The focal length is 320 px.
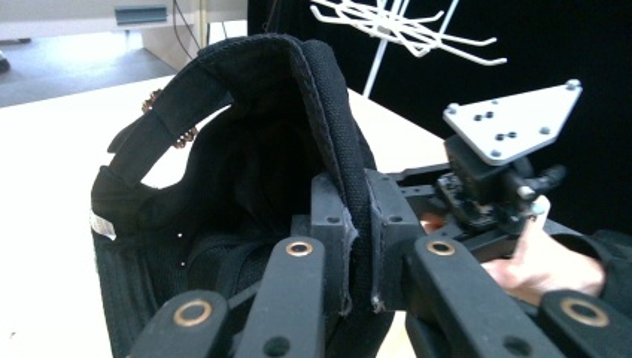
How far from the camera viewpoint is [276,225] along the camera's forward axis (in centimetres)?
17.1

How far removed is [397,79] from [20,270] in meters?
1.24

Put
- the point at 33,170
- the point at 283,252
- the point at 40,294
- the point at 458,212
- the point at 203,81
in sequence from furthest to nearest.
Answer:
1. the point at 33,170
2. the point at 40,294
3. the point at 458,212
4. the point at 203,81
5. the point at 283,252

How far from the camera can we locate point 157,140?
0.420 ft

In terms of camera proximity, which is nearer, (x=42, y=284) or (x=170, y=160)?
(x=42, y=284)

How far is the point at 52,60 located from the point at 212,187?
1913 millimetres

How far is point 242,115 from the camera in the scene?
149 mm

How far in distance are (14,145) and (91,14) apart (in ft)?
3.73

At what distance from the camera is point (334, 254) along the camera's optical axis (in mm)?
78

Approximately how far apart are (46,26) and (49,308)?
1309 mm

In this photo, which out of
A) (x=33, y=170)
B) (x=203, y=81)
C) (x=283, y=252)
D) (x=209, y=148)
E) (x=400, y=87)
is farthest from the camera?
(x=400, y=87)

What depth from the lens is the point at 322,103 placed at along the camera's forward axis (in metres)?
0.09

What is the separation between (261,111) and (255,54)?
4.3 cm

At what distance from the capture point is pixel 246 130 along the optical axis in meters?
0.16

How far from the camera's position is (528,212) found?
20.5 centimetres

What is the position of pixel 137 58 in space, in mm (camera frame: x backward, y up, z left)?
(-1721, 645, 956)

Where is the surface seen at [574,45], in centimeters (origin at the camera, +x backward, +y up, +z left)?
(-95.4, 39.8, -76.8)

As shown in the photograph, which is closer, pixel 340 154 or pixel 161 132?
pixel 340 154

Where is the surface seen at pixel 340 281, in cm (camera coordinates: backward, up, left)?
(-7.9, -2.5, -0.6)

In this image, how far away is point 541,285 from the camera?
218 mm

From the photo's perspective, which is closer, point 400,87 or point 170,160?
point 170,160

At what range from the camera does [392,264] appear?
3.15 inches

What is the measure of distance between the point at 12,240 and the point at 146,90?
29.5 centimetres
